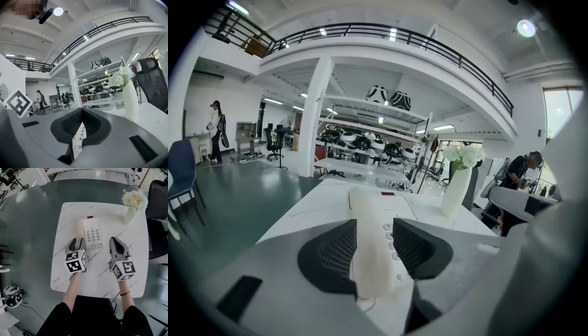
Input: Tell me the distance from the viewpoint to pixel (319, 178).
(A) 213 cm
(B) 104 cm
Output: A
Input: Tell me the distance from the viewpoint to pixel (353, 179).
(A) 160 cm
(B) 463 cm
(C) 272 cm
Output: C
Input: Tell me the distance from the viewpoint to pixel (344, 79).
(A) 103 cm
(B) 222 cm
(C) 48 cm
Output: B
Input: Tell me the distance from the viewpoint to pixel (306, 180).
(A) 275 cm
(B) 160 cm
Output: B
Input: Tell me the distance from the viewpoint to pixel (413, 160).
(A) 101 cm
(B) 176 cm
(C) 306 cm
Output: B
Input: Tell me the distance from the viewpoint to pixel (314, 154).
(A) 371 cm
(B) 119 cm
(C) 174 cm
(D) 254 cm
Output: C
